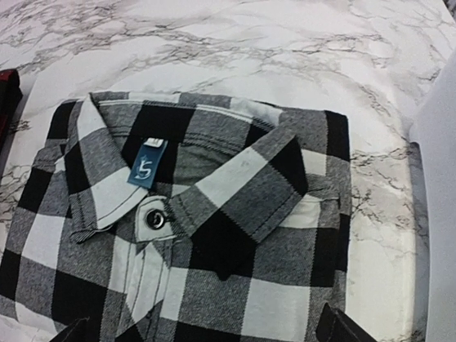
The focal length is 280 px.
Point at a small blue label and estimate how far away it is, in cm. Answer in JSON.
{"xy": [146, 162], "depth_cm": 17.4}
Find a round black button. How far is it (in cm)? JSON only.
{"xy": [155, 219], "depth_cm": 17.0}
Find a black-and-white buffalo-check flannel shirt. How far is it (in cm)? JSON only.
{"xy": [210, 299], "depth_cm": 15.9}
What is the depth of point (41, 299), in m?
0.159
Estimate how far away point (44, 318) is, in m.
0.158
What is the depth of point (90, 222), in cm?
16.7
